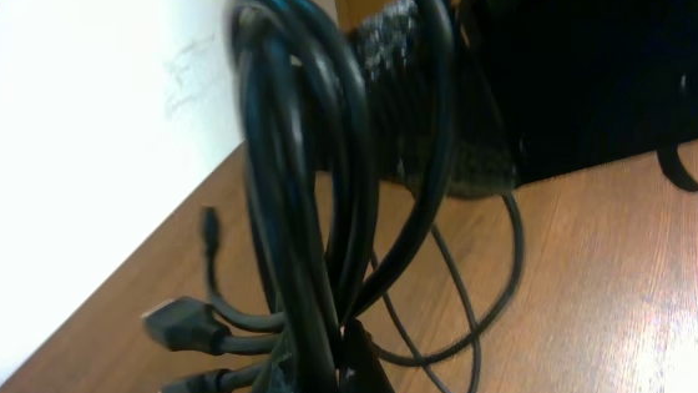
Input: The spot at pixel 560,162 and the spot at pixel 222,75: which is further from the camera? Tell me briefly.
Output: The spot at pixel 222,75 is further away.
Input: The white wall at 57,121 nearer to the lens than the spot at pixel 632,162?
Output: yes
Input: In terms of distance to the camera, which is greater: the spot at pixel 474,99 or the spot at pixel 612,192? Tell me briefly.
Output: That's the spot at pixel 612,192.
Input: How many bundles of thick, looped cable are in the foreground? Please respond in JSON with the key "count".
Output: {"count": 1}
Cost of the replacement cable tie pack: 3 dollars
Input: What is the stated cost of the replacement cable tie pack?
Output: The stated cost of the replacement cable tie pack is 3 dollars.
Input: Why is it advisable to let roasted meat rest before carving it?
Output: Resting allows the juices to redistribute, so that the meat remains moist when it is carved.
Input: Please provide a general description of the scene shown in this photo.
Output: A bundle of looped black cables is in the foreground, with several connector ends protruding to the left. Behind it are a brown, wood-like surface and a pale, whitish area on the left. Large dark objects occupy the upper right, and thinner black cables run across the brown surface.
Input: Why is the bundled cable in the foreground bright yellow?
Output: It is black, not yellow.
